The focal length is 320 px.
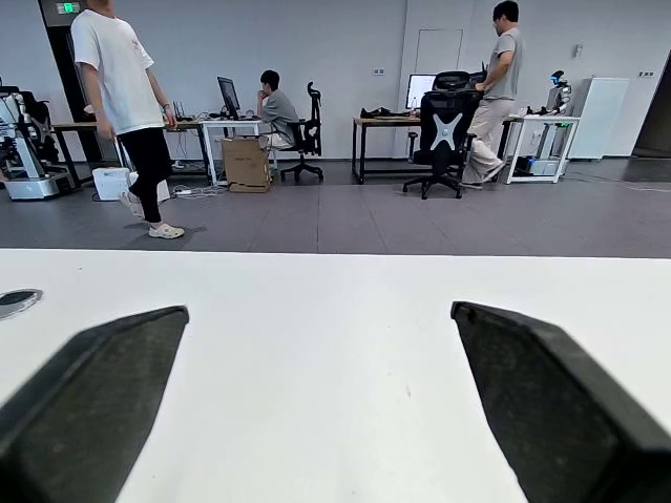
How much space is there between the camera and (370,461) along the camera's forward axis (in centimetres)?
16.2

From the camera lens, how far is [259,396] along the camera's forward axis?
198 millimetres

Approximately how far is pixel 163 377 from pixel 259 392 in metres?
0.13

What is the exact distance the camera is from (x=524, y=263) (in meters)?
0.35

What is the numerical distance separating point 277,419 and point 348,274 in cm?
17.0

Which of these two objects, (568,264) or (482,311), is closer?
(482,311)

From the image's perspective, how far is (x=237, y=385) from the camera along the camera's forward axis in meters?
0.20

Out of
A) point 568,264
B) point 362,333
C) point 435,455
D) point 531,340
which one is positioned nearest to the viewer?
point 531,340

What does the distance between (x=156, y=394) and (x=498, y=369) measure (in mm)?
85

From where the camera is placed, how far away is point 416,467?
15.9 cm

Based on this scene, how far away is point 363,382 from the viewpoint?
207 millimetres

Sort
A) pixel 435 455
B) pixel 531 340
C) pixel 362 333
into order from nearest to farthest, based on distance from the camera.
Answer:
pixel 531 340 → pixel 435 455 → pixel 362 333

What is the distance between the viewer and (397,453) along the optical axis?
0.544 ft

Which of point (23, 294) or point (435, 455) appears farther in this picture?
point (23, 294)

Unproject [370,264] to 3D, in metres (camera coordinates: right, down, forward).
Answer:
(0.038, 0.014, 0.349)

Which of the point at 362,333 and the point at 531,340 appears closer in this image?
the point at 531,340

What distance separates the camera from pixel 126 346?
69 millimetres

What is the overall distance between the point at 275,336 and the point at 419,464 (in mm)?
134

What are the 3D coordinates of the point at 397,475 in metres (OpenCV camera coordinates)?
(0.032, 0.114, 0.156)

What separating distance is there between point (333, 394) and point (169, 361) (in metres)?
0.14

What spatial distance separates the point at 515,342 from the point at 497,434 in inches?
0.94

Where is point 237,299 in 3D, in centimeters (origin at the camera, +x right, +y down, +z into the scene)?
(-9.1, 4.5, 29.3)

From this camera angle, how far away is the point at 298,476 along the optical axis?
0.15 meters
